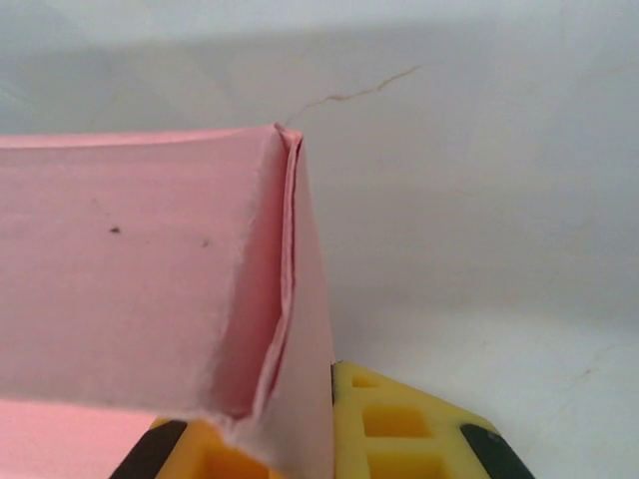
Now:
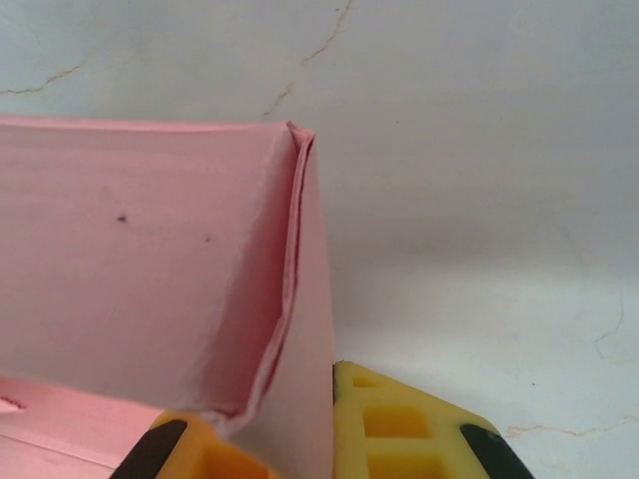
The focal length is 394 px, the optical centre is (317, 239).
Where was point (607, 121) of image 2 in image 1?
[450, 290]
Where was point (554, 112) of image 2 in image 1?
[411, 277]
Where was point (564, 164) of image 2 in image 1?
[417, 322]
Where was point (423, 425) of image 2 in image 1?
on the gripper
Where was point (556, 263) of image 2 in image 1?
hidden
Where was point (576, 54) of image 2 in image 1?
[429, 233]
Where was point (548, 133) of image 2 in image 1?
[406, 294]
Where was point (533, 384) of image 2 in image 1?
out of view
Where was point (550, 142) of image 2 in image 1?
[407, 302]
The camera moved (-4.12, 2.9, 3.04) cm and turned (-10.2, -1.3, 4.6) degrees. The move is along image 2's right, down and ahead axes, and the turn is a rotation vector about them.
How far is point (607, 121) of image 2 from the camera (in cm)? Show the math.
In image 1: (450, 290)
Lens distortion: small
With the camera's turn undone = (450, 290) rotated by (10.2, 1.3, -4.6) degrees = (460, 209)
Shift in x = 460 - 607 = -147 px
Pixels from centre = 460 - 317 = 143 px
Depth = (focal length * move right - pixels from centre * move ahead) / shift = (394 * (-4.12) - 143 * 3.04) / (-147) = (-1623.28 - 434.72) / (-147) = -2058 / (-147) = 14.0 cm
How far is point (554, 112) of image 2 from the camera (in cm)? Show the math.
In image 1: (411, 277)
Lens distortion: small
With the camera's turn undone = (411, 277) rotated by (10.2, 1.3, -4.6) degrees = (420, 199)
Shift in x = 420 - 554 = -134 px
Pixels from centre = 420 - 317 = 103 px
Depth = (focal length * move right - pixels from centre * move ahead) / shift = (394 * (-4.12) - 103 * 3.04) / (-134) = (-1623.28 - 313.12) / (-134) = -1936.4 / (-134) = 14.5 cm
